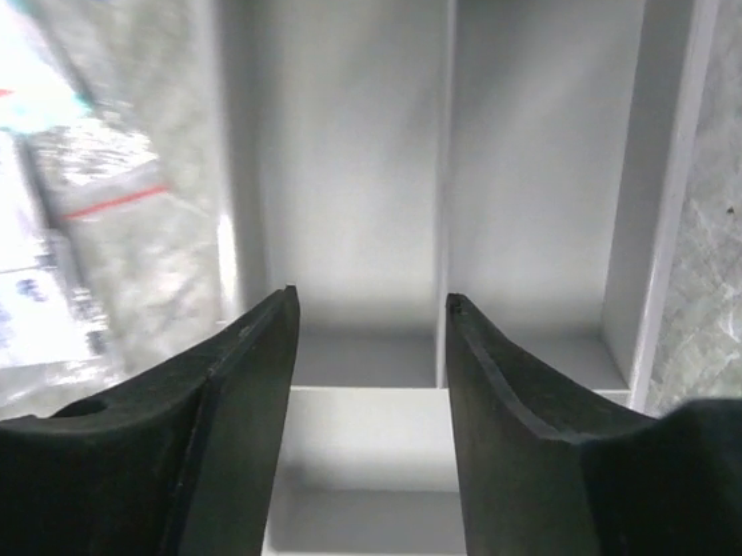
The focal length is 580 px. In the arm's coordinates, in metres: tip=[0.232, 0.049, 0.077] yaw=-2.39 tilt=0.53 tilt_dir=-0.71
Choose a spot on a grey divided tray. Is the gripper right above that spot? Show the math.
Grey divided tray: at (421, 203)
Going straight down, the gripper lands at: (388, 219)
Gap right in the picture ≈ 0.013 m
Gap up in the picture ≈ 0.006 m
Picture right, in the arm's axes = (cos(yaw), sin(yaw)) = (cos(-2.39), sin(-2.39)) = (-0.731, -0.683)
Picture up, in the arm's axes = (-sin(yaw), cos(yaw)) = (0.683, -0.731)
Move = gap right × picture right + gap up × picture up = 0.013 × (-0.731, -0.683) + 0.006 × (0.683, -0.731) = (-0.005, -0.013) m
Goal = tip + move = (0.232, 0.049) + (-0.005, -0.013) = (0.227, 0.036) m
Distance to move = √((-0.005)² + (-0.013)²) = 0.014 m
Lined up (within 0.02 m)? 0.014 < 0.02, so yes
